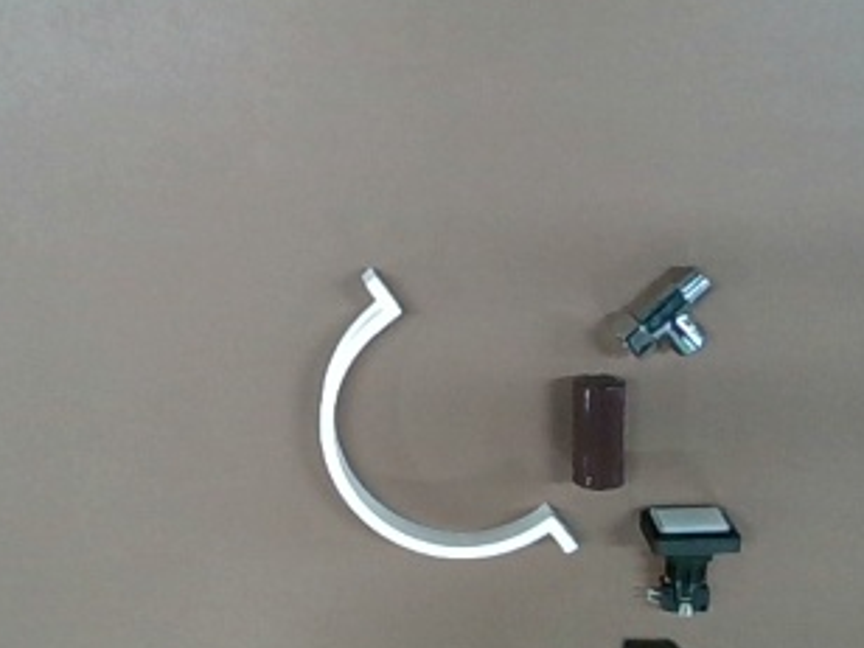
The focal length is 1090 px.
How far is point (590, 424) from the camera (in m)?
0.612
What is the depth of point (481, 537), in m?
0.638
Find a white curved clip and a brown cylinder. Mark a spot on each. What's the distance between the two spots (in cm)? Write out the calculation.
White curved clip: at (542, 523), depth ≈ 62.5 cm
Brown cylinder: at (598, 396), depth ≈ 60.8 cm
Offset across the image ≈ 8.0 cm
Depth offset = 62.5 - 60.8 = 1.7 cm
Distance = √(offset across the image² + depth offset²) = √(8.0² + 1.7²) = 8.2 cm
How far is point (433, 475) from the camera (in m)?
0.642
